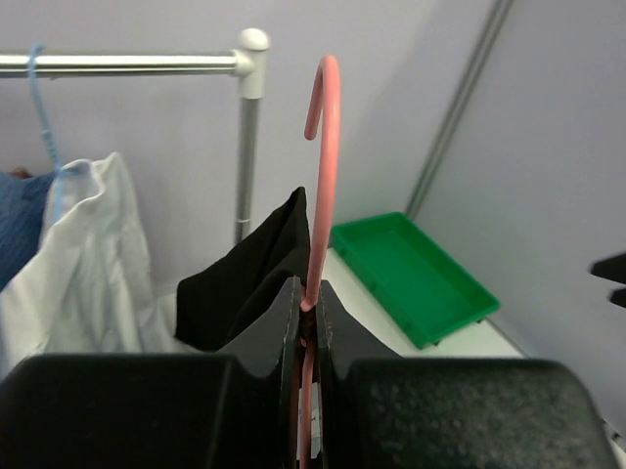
Give a pixel on the blue shirt, and its distance along the optical axis in millimetres. -> 20,215, 342 millimetres
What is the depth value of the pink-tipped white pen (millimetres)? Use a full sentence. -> This image doesn't seem to have a pink-tipped white pen in it.
Tell me: pixel 389,150 or the rail near 117,64, which is nearer the camera? Use a full sentence. -> Of pixel 389,150 and the rail near 117,64, the shallower in depth is the rail near 117,64.
